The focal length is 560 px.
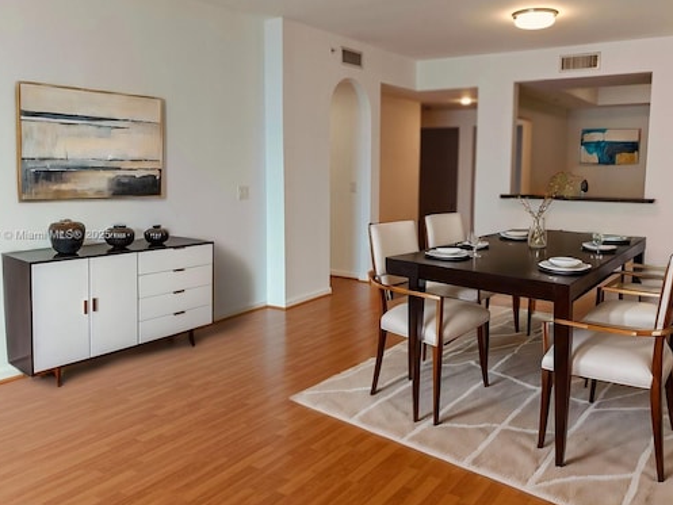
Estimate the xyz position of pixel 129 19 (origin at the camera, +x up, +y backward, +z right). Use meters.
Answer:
(1.64, -3.95, -1.45)

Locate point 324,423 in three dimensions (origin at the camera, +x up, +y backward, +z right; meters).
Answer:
(-0.87, -2.89, -0.06)

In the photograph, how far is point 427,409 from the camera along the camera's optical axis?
9.89ft

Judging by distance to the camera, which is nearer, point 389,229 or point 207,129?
point 389,229

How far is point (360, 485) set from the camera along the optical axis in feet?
7.68

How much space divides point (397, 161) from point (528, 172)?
7.37 ft

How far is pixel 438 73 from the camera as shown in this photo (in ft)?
21.8

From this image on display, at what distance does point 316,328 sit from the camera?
4560mm

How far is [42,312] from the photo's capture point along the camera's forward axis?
10.7 feet

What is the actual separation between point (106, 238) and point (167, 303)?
0.60 metres

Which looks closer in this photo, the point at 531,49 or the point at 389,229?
the point at 389,229

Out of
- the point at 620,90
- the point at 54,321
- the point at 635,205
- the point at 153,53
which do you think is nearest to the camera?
the point at 54,321

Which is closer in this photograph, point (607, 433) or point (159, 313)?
point (607, 433)

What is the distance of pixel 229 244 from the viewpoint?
16.1ft

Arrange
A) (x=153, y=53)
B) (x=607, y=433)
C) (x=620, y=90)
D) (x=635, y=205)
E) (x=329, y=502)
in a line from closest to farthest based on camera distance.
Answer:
1. (x=329, y=502)
2. (x=607, y=433)
3. (x=153, y=53)
4. (x=635, y=205)
5. (x=620, y=90)

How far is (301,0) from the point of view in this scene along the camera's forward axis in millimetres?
4322

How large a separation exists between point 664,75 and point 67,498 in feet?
19.2

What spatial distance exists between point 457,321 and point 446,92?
4.61m

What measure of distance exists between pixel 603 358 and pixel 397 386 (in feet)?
4.11

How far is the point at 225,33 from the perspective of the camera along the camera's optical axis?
15.3 ft

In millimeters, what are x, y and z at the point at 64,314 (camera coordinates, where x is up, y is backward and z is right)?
(-360, -3363, -1581)

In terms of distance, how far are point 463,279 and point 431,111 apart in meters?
7.05

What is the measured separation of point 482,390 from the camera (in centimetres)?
323
